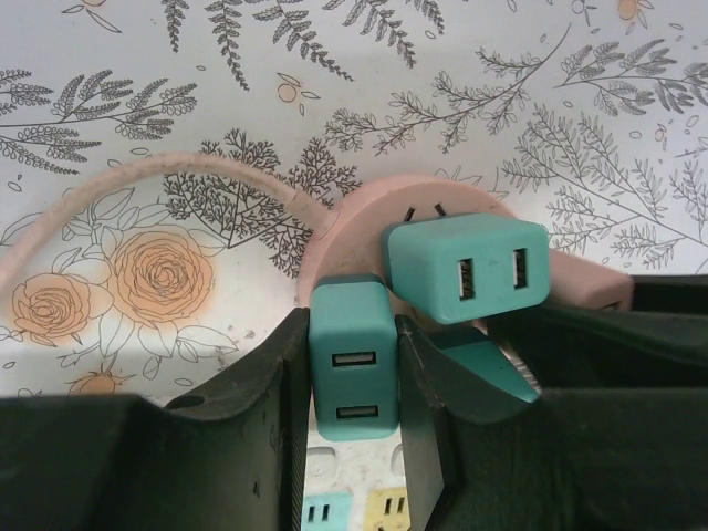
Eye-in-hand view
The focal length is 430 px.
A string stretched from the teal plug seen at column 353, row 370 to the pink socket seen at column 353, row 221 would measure 58 millimetres.
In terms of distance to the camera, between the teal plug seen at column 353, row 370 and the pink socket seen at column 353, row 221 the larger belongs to the pink socket.
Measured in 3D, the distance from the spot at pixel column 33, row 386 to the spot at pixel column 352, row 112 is 171 millimetres.
